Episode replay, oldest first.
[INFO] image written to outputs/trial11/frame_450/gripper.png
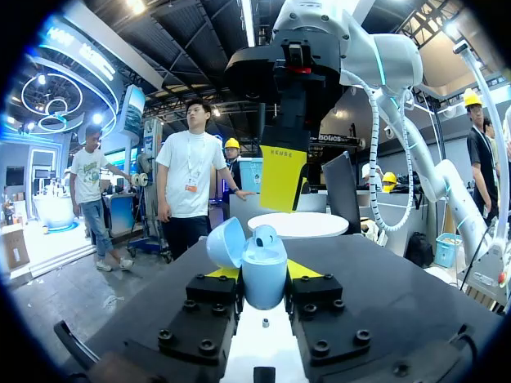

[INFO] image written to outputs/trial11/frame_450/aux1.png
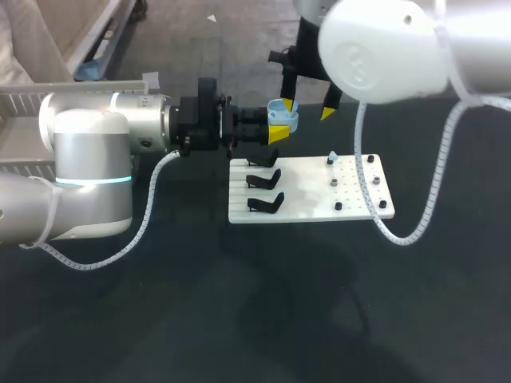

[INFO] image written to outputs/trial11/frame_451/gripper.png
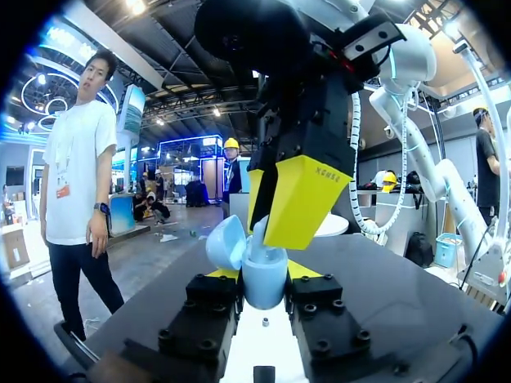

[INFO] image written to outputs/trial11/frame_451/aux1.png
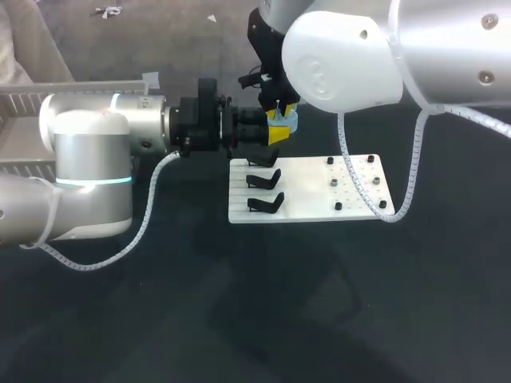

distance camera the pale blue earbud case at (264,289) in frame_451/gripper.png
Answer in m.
Approximately 0.073 m.

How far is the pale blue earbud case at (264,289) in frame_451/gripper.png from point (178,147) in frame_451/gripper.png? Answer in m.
Approximately 6.680 m.

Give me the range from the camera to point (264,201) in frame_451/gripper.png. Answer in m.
Approximately 0.087 m.

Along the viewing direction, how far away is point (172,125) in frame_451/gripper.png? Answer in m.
Approximately 5.815 m.

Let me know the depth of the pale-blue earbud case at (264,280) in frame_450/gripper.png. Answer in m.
Approximately 0.086 m.

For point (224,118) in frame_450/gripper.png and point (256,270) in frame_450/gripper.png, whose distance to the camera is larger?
Point (224,118) in frame_450/gripper.png.

